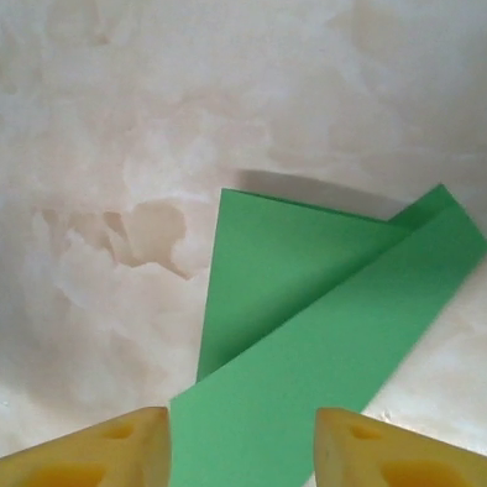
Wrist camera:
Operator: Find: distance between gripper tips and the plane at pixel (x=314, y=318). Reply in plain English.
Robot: Distance from the fingertips to the plane at pixel (x=314, y=318): 1.9 inches.
